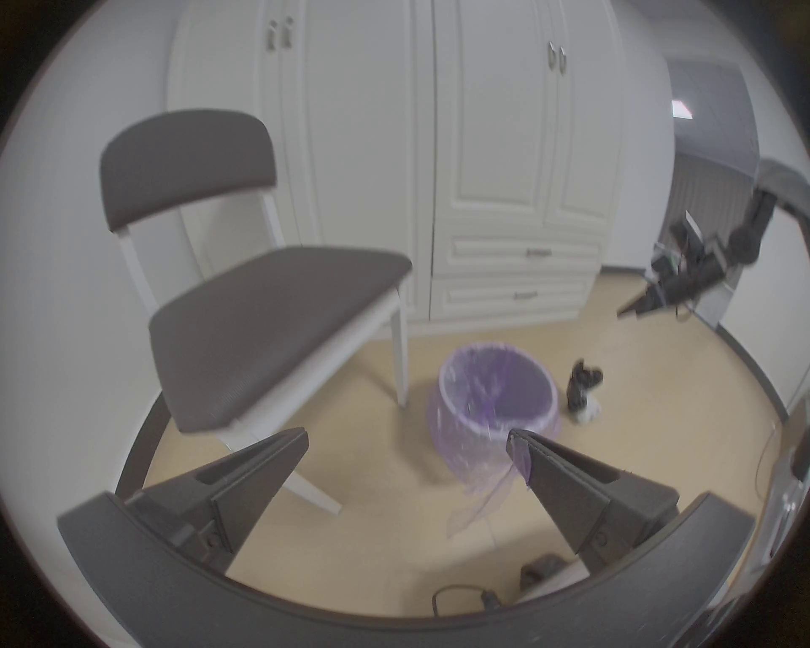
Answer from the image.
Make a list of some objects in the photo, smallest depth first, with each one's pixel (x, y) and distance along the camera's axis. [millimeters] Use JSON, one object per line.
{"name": "trash can with purple bag", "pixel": [483, 392], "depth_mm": 479}
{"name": "black and white figurine", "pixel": [583, 407], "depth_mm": 491}

